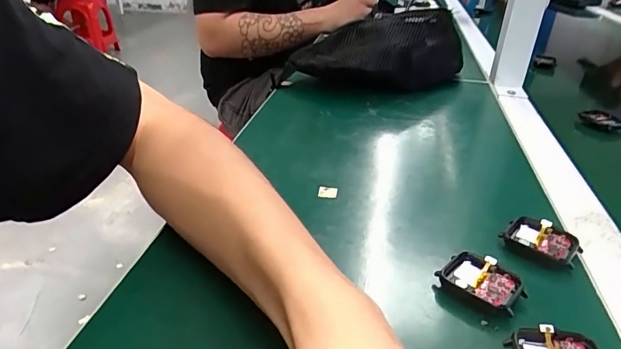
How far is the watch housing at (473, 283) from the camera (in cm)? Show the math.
Endpoints: (434, 273), (514, 313)
Actual size ≈ 5.6 cm
Size in pixels = √((514 − 434)² + (313 − 273)²) = 89 px
Focal length ≈ 430 px
Distance from the camera = focal length × actual size ÷ size in pixels = 430 × 5.6 ÷ 89 = 27.1 cm
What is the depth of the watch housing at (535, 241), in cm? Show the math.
Endpoints: (508, 225), (573, 265)
Actual size ≈ 5.4 cm
Size in pixels = √((573 − 508)² + (265 − 225)²) = 76 px
Distance from the camera = focal length × actual size ÷ size in pixels = 430 × 5.4 ÷ 76 = 30.6 cm
